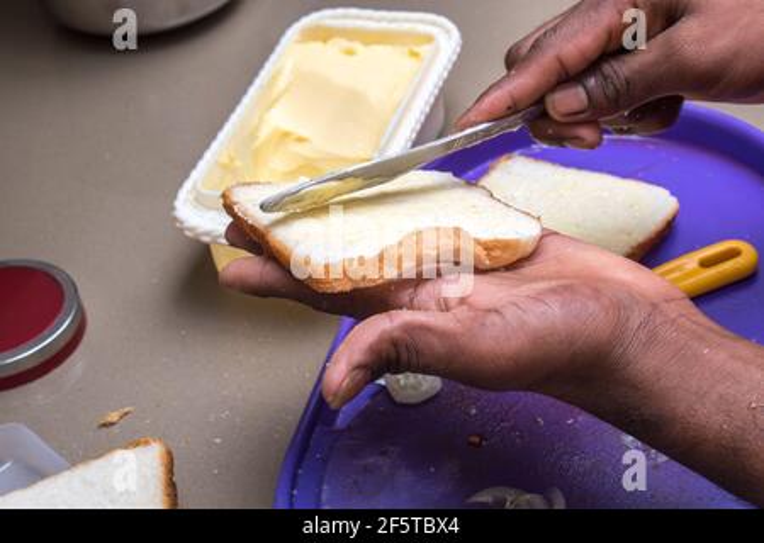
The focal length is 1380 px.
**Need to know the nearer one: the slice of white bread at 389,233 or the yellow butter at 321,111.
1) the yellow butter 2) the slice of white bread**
2

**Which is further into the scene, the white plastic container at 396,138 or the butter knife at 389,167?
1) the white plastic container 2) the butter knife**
1

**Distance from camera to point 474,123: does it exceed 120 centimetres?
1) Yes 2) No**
2

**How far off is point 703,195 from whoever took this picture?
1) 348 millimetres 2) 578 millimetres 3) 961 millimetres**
2

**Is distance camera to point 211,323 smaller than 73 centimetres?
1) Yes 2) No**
1

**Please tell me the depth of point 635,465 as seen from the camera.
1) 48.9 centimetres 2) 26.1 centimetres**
1

